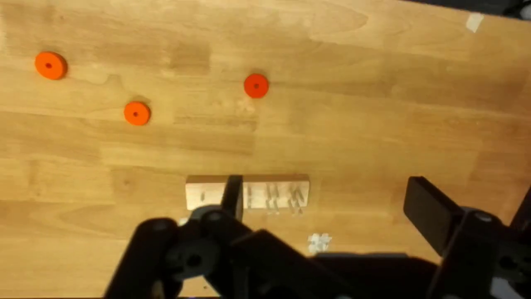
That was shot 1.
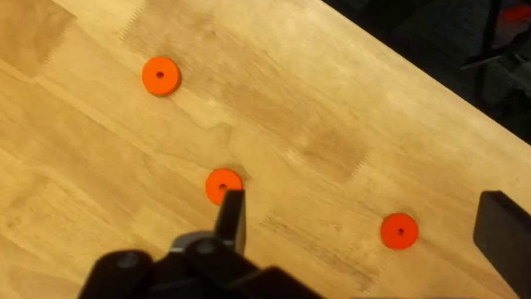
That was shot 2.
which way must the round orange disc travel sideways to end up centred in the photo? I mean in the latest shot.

left

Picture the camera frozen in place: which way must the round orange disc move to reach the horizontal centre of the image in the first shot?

right

